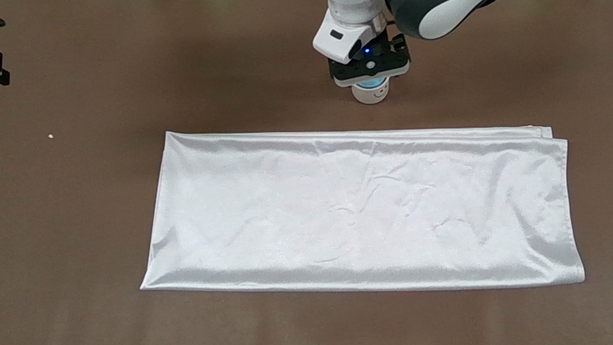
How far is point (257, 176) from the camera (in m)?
1.09
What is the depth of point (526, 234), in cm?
102.7
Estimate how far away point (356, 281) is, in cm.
100.5
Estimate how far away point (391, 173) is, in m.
1.08
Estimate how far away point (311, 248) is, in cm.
103.8
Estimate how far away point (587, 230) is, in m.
1.04
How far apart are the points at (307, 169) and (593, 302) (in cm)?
65.6
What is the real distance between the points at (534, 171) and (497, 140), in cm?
10.4
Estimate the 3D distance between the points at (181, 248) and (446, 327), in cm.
57.5
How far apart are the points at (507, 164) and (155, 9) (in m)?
0.95
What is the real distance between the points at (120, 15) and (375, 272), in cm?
90.5
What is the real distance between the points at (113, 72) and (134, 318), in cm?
57.9
